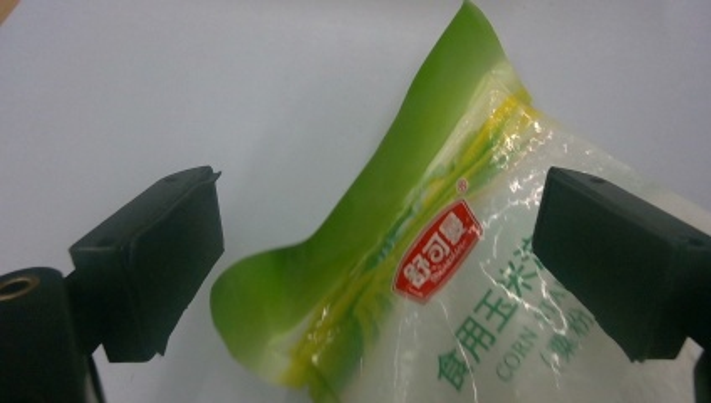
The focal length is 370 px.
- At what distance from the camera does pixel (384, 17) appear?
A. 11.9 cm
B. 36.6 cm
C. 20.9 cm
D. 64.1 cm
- C. 20.9 cm
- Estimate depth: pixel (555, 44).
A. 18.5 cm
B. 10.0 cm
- A. 18.5 cm
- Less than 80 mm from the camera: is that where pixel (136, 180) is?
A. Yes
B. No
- B. No
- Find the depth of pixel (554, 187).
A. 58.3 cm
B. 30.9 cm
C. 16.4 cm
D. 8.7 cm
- D. 8.7 cm
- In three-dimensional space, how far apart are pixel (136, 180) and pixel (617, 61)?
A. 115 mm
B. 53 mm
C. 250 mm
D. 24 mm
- C. 250 mm
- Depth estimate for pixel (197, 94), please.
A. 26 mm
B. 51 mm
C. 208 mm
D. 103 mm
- C. 208 mm
